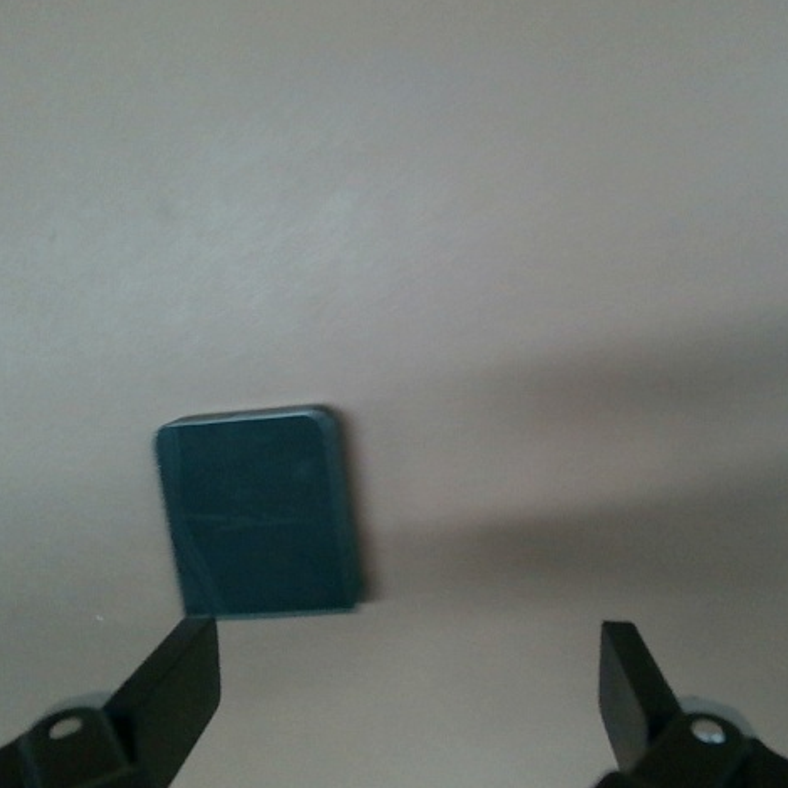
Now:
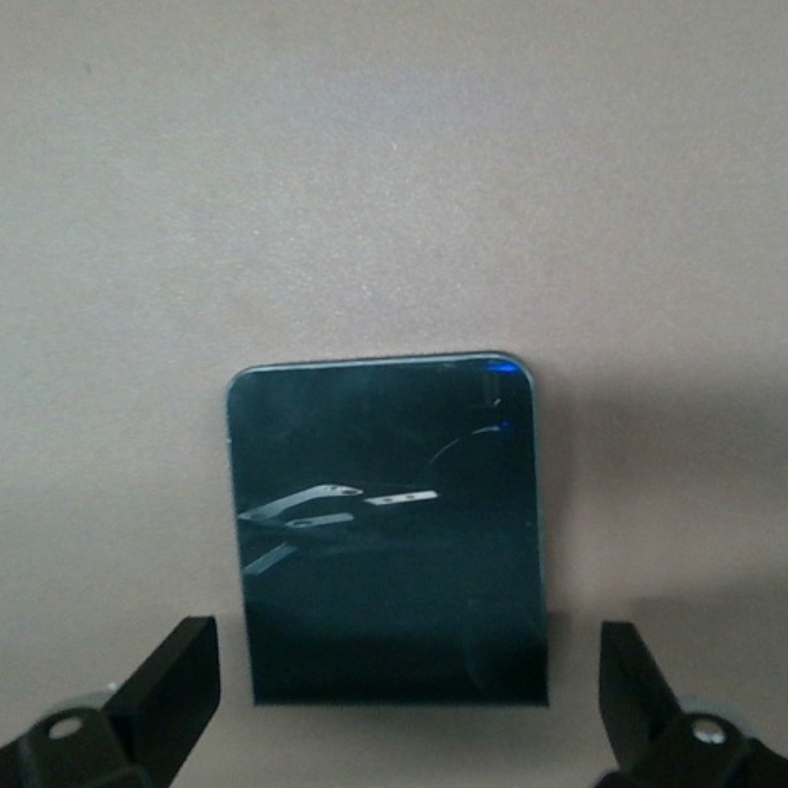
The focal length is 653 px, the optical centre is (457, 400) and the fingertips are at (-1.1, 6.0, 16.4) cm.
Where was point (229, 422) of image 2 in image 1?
[157, 460]
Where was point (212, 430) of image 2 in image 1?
[145, 463]
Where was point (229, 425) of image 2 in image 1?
[157, 463]
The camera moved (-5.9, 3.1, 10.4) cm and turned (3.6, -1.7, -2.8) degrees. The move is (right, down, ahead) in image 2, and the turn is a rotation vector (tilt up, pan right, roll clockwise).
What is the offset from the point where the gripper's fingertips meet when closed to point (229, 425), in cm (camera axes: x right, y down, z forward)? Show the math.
Match in image 1: (157, 463)
Lens distortion: small
With the camera's turn undone = (157, 463) rotated by (-3.6, 1.7, 2.8) degrees = (174, 489)
Shift in y = 489 - 425 = 64 px
Pixels from centre = 489 - 400 = 89 px
Depth = (focal length * move down - pixels from centre * move ahead) / shift = (653 * 3.1 - 89 * 10.4) / 64 = (2024.3 - 925.6) / 64 = 1098.7 / 64 = 17.2 cm
Right of the camera = (x - centre x) * depth / focal length = (229 - 457) * 17.2 / 653 = -6.0 cm
Down from the camera = (y - centre y) * depth / focal length = (425 - 400) * 17.2 / 653 = 0.7 cm
Offset = (right, down, depth) - fingertips = (-6.0, 0.7, 17.2) - (-1.1, 6.0, 16.4) = (-4.9, -5.3, 0.8) cm
If I closed now, would that point be between the fingertips? no
